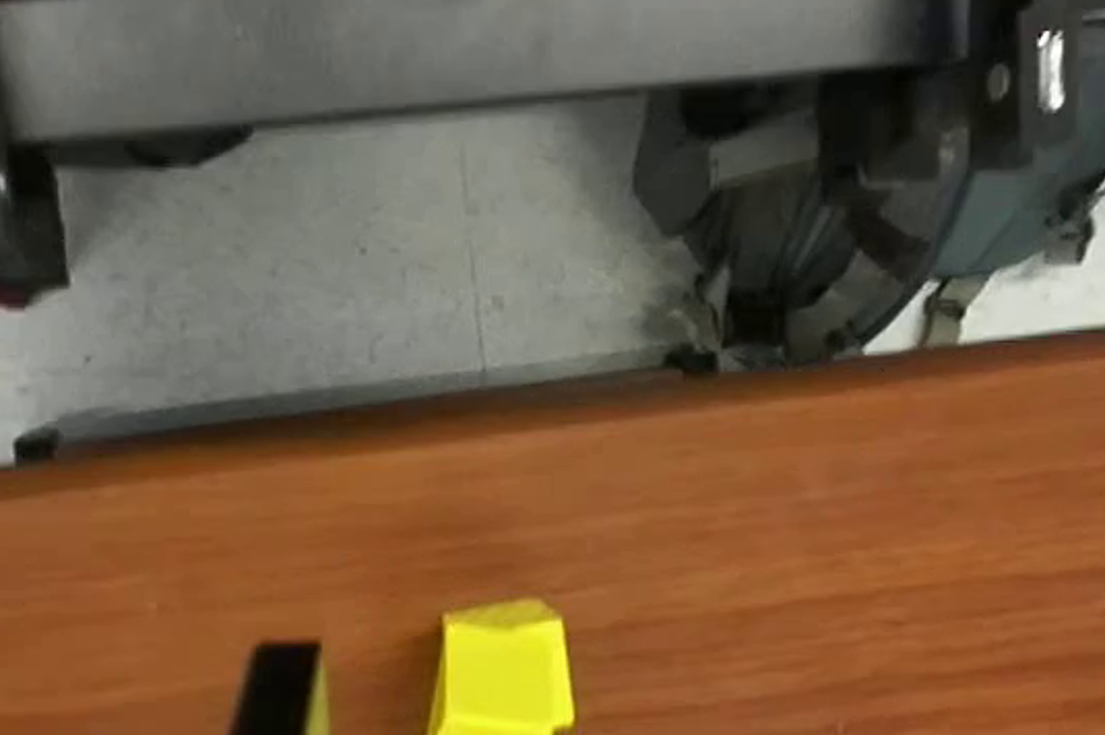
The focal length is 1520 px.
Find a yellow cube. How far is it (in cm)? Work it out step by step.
Position in the image: (500, 709)
Endpoints: (437, 679), (572, 699)
Size in pixels = √((572 − 437)² + (699 − 679)²) = 136 px
Actual size ≈ 3.9 cm
Depth = focal length × actual size ÷ size in pixels = 1520 × 3.9 ÷ 136 = 43.6 cm
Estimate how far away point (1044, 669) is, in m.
0.474
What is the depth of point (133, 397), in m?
1.189
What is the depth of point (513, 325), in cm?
122.7
